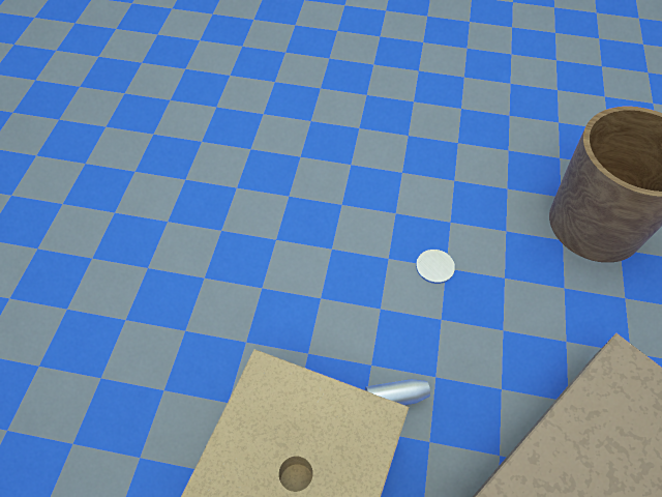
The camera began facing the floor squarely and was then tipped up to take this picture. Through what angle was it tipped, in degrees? 34 degrees
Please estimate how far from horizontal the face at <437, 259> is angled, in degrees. 0 degrees
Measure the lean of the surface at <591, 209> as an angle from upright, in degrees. 3 degrees
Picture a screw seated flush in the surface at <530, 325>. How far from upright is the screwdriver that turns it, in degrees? 0 degrees
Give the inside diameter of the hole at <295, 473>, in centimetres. 1.3 cm
